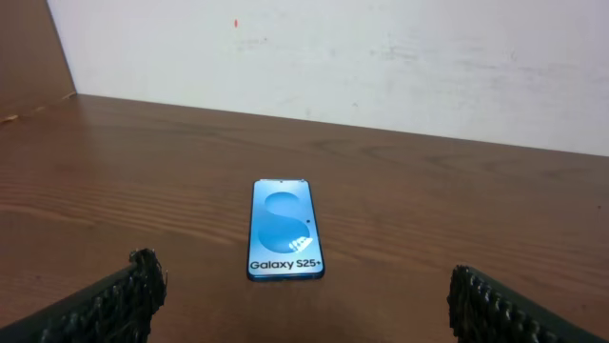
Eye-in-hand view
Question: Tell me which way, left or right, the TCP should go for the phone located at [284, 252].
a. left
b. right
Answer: a.

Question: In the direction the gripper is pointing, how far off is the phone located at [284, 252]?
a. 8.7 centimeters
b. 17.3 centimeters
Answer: b.

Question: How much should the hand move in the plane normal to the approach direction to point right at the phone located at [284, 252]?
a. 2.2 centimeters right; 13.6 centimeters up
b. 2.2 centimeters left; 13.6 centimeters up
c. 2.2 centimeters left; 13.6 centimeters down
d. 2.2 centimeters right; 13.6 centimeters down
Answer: c.

